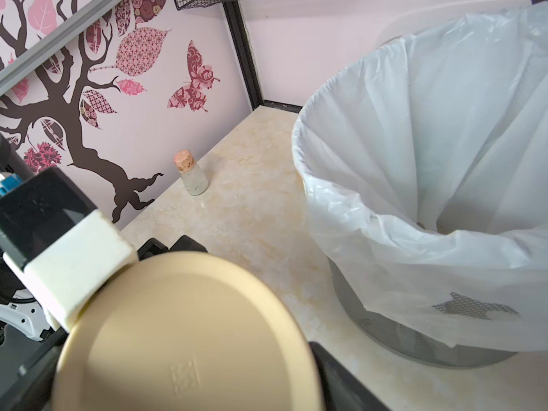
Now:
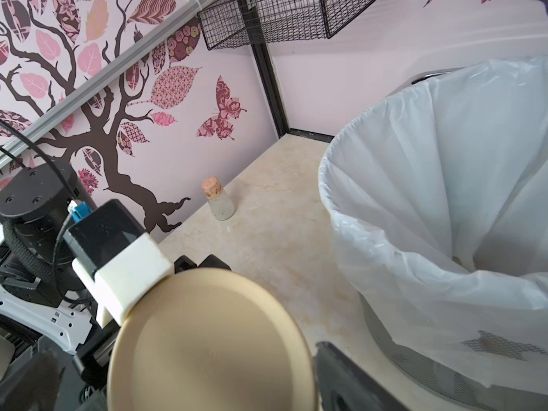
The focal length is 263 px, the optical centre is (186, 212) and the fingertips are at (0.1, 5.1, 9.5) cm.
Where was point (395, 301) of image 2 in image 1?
[368, 268]
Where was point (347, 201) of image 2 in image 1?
[320, 166]
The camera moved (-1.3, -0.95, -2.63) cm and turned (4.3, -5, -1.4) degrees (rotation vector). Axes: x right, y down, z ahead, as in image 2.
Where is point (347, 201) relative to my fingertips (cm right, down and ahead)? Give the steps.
Match in image 1: (320, 166)
Lens distortion: small, but non-square pixels can throw off triangulation
Estimated depth ≈ 28.2 cm
Right of the camera ≈ 17.4 cm
Down from the camera ≈ -1.0 cm
Offset = (right, down, depth) − fingertips = (17.4, -1.0, 28.2) − (0.1, 5.1, 9.5) = (17.3, -6.1, 18.7) cm
Would the fingertips close on that exact spot? no
